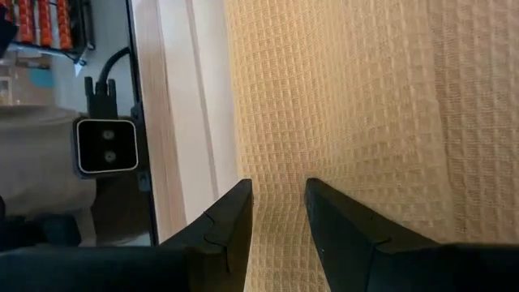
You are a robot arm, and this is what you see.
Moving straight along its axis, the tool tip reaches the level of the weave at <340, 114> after 0.8 centimetres.
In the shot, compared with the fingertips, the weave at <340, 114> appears higher.
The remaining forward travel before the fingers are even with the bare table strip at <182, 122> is 8.9 centimetres.
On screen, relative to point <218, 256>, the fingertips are higher.
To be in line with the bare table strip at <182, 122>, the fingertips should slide 6.6 centimetres to the left.
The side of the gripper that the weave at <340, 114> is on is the right.
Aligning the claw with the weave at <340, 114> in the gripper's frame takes 2.3 centimetres to the right and 3.1 centimetres up.
